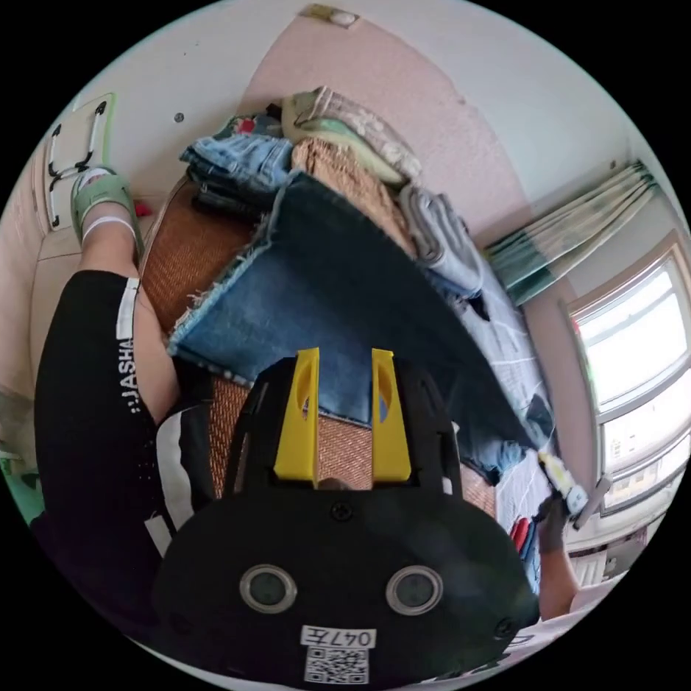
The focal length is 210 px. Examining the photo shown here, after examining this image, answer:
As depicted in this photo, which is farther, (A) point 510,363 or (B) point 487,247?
(B) point 487,247

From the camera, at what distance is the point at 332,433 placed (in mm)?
276

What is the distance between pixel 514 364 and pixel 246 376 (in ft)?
4.499

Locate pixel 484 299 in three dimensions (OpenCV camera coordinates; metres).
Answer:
(0.659, -0.224, 0.842)

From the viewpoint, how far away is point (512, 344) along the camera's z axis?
1.121 meters

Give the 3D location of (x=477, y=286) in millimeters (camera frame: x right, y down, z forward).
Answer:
(417, -189, 567)

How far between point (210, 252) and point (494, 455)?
2.876 feet

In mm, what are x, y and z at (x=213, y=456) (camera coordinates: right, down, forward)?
(-152, 126, 188)

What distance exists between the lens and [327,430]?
0.897ft

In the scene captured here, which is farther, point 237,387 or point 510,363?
point 510,363

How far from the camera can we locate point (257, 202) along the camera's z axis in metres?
0.276

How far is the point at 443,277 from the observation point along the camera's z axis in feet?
1.736

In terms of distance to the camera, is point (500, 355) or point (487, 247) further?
point (487, 247)

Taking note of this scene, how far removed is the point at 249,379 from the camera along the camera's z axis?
0.749 feet

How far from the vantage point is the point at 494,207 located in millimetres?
1303

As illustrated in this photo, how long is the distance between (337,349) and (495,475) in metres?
0.681

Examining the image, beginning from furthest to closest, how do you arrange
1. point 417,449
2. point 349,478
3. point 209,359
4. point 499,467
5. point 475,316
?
point 475,316
point 499,467
point 349,478
point 209,359
point 417,449

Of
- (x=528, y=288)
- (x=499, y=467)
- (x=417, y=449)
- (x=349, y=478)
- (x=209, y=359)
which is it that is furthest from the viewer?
(x=528, y=288)

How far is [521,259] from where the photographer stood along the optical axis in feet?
4.954

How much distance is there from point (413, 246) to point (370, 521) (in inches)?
22.16

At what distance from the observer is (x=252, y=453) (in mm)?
64

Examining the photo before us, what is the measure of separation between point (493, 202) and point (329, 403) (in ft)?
6.792

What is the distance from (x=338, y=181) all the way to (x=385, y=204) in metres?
0.158
